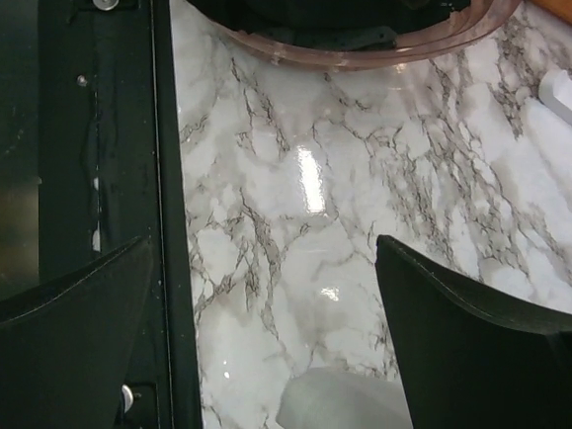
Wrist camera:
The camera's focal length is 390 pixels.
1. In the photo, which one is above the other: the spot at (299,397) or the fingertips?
the fingertips
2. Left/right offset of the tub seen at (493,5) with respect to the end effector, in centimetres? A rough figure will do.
21 centimetres right
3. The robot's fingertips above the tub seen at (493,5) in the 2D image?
no
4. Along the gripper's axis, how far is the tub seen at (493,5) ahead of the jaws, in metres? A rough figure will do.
0.28 metres
